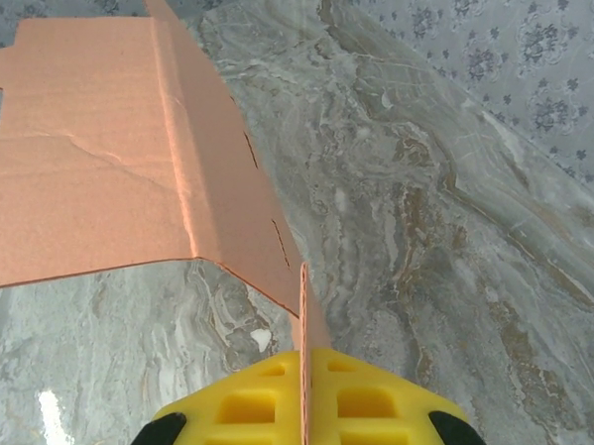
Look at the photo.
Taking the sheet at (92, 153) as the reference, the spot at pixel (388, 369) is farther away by 26.4cm.
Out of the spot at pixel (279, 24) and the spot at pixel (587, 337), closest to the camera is the spot at pixel (587, 337).
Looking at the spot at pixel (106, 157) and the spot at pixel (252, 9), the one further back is the spot at pixel (252, 9).
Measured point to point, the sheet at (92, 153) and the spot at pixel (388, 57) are 57.8cm apart.
